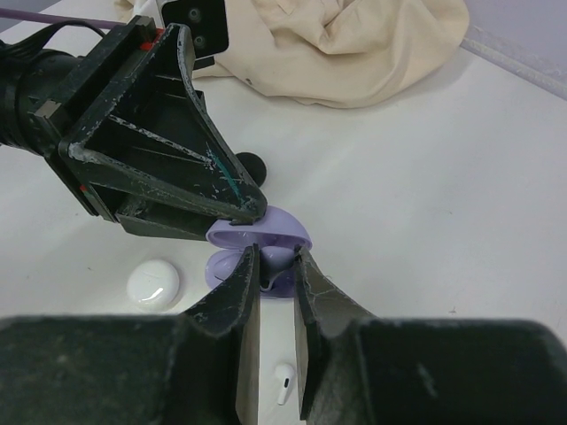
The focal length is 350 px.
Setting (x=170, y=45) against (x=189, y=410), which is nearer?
(x=189, y=410)

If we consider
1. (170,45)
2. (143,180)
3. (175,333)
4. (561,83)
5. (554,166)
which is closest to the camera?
(175,333)

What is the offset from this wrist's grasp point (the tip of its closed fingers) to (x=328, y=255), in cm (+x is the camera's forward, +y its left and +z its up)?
(20.9, -4.8, -2.6)

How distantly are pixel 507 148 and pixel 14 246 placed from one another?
22.50 inches

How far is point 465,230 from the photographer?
36.9cm

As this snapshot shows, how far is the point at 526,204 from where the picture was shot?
38.2 centimetres

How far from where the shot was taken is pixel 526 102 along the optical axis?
0.446 metres

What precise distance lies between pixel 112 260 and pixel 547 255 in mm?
453

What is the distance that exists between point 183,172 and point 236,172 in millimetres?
23

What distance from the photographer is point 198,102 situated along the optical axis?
0.165 meters

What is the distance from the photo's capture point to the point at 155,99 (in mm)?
174

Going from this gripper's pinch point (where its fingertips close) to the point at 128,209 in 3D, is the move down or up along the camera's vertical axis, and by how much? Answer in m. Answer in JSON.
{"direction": "up", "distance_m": 0.019}

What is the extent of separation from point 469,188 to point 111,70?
0.374 meters

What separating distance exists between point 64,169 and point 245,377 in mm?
135

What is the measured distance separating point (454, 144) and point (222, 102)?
0.965 feet

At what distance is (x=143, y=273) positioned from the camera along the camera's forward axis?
0.334 meters

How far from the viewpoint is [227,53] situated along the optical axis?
427 millimetres

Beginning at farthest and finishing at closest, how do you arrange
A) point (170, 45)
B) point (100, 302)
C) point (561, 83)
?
1. point (561, 83)
2. point (100, 302)
3. point (170, 45)

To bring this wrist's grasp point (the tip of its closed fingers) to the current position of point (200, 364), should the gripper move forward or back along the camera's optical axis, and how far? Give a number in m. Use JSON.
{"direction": "back", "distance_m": 0.105}

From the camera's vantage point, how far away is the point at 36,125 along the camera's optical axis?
13.9 cm

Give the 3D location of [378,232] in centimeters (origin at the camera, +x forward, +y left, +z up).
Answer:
(36.9, -10.2, -2.0)

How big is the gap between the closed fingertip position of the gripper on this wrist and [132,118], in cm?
9.3

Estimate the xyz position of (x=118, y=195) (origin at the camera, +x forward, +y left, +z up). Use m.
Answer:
(0.171, 0.082, 0.009)

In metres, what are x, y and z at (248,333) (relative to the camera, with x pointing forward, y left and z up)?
(0.070, 0.007, -0.024)

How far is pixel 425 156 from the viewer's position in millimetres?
411

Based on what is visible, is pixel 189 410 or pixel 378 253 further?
pixel 378 253

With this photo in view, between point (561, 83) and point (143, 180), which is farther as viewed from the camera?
point (561, 83)
